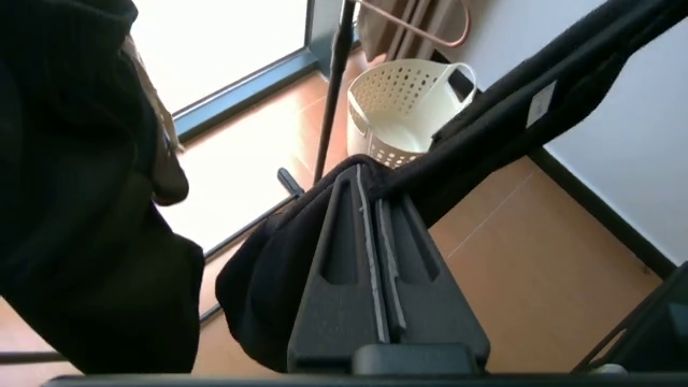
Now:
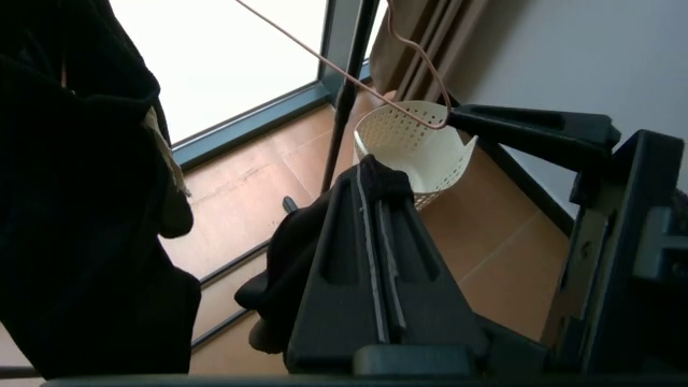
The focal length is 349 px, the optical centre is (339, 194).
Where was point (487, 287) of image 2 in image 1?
[489, 245]
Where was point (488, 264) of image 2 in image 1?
[489, 223]
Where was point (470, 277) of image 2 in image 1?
[472, 237]
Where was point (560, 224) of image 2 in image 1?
[558, 179]
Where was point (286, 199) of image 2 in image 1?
[281, 170]
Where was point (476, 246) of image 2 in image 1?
[477, 206]
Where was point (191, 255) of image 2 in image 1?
[190, 232]
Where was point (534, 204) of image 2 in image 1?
[532, 161]
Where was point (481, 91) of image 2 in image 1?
[474, 48]
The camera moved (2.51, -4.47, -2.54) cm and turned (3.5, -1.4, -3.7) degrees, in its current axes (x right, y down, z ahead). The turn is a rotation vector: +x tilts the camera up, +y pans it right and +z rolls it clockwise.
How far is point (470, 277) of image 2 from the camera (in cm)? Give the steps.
Same point in image 1: (472, 237)
Lens distortion: small
Without the rotation = (472, 237) rotated by (-3.5, 1.4, 3.7) degrees = (479, 268)
Disparity in x = 479 - 470 = 9 px, too small to triangulate
Depth by eye: about 135.2 cm
